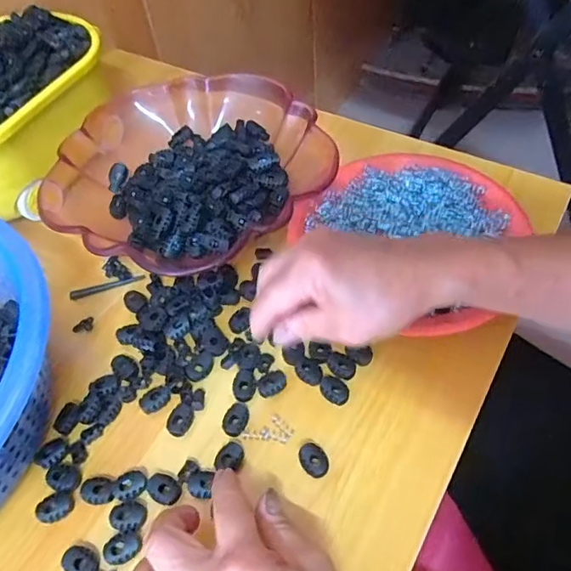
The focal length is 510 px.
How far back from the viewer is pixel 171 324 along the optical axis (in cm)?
40.4

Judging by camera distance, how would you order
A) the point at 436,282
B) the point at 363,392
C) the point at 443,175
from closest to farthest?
the point at 436,282 < the point at 363,392 < the point at 443,175

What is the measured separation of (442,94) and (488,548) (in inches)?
47.50

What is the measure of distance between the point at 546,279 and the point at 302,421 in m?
0.18

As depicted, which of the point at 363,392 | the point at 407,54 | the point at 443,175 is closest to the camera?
the point at 363,392

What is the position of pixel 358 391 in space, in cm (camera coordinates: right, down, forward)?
(5.4, 7.7, 37.2)

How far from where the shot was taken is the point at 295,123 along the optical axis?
0.54m

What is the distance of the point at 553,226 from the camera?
0.50m

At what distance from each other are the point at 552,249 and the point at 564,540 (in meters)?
0.28

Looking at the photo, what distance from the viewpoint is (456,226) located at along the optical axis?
0.43m

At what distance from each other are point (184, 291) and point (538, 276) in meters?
0.26

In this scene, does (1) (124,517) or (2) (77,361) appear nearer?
(1) (124,517)

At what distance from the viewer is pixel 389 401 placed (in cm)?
36.8

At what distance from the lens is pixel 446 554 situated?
47.2 cm

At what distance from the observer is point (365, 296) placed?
0.28 metres

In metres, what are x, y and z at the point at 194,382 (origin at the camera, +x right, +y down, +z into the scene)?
(-0.069, 0.073, 0.383)

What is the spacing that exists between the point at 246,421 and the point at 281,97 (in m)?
0.32

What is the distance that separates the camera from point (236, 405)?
36.4 centimetres

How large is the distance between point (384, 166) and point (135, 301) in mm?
256

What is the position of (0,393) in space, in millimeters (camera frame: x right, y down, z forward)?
(-156, 59, 279)

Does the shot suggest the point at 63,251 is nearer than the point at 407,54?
Yes

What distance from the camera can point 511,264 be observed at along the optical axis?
29.3 cm

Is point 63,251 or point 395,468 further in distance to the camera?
point 63,251
